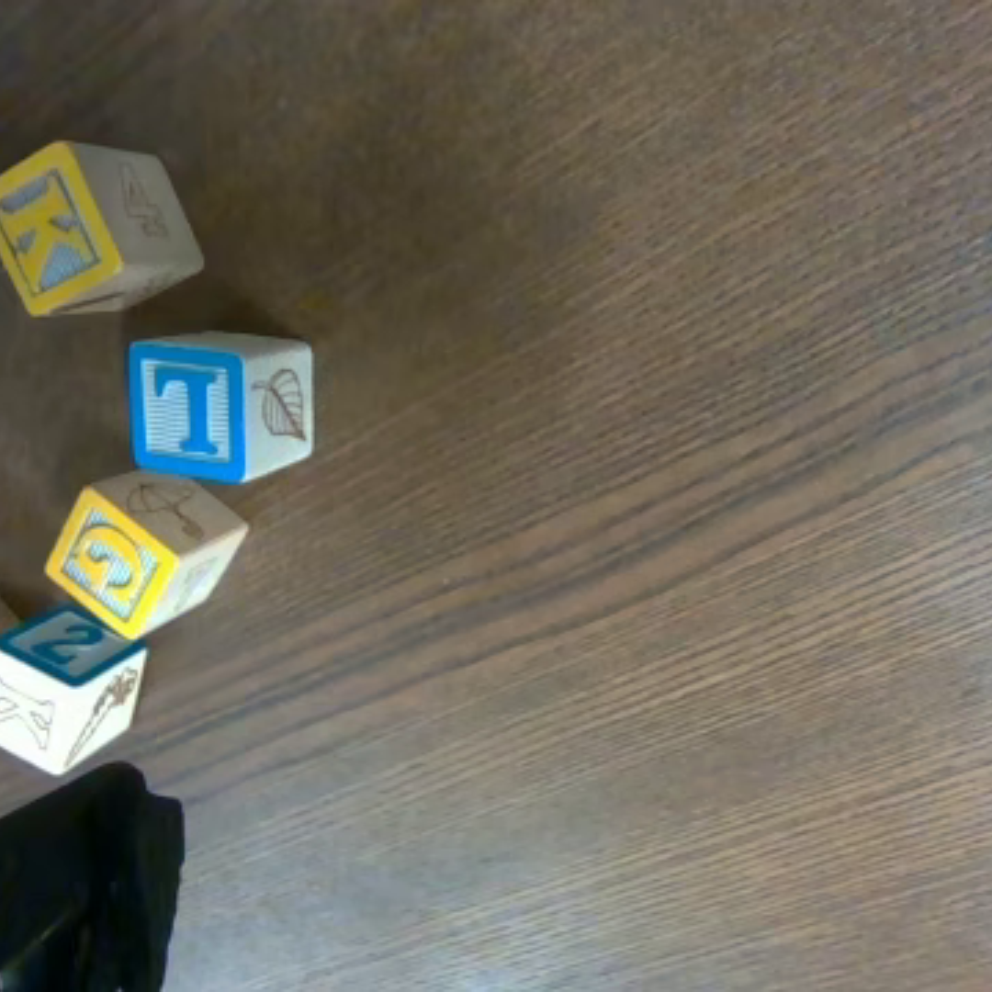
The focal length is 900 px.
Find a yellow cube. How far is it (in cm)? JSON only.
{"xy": [81, 210], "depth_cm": 19.9}
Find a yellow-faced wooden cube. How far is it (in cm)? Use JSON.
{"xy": [147, 546], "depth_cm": 21.8}
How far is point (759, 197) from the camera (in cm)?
19.5
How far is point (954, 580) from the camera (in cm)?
20.6
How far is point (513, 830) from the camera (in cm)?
25.0
